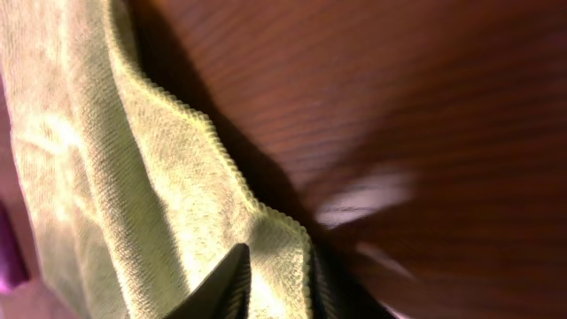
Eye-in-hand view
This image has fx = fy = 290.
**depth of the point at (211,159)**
The point at (211,159) lies at roughly 10.9 centimeters from the camera.

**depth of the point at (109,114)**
The point at (109,114) lies at roughly 13.6 centimeters from the camera.

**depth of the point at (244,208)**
The point at (244,208) lies at roughly 10.4 centimeters from the camera.

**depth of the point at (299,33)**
The point at (299,33) lies at roughly 8.2 centimeters from the camera.

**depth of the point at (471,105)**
The point at (471,105) lies at roughly 6.2 centimeters from the camera.

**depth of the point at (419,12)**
The point at (419,12) lies at roughly 6.4 centimeters from the camera.

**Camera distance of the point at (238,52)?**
The range from the camera to the point at (238,52) is 9.6 centimeters.

